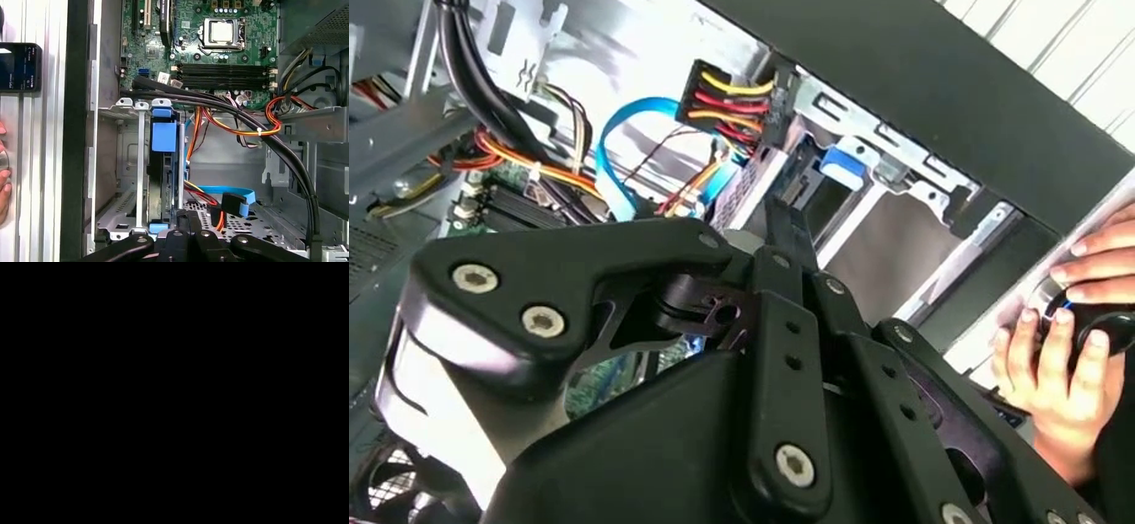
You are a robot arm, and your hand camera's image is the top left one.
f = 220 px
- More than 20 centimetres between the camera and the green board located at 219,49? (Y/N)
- Y
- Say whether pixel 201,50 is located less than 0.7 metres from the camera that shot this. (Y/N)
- Y
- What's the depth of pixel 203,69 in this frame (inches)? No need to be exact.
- 13 inches, roughly.
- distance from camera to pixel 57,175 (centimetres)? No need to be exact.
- 36 centimetres, roughly.
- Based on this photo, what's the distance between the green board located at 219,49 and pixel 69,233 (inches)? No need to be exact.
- Estimated: 12 inches.
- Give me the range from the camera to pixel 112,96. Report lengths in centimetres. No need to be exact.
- The camera is 32 centimetres from pixel 112,96.
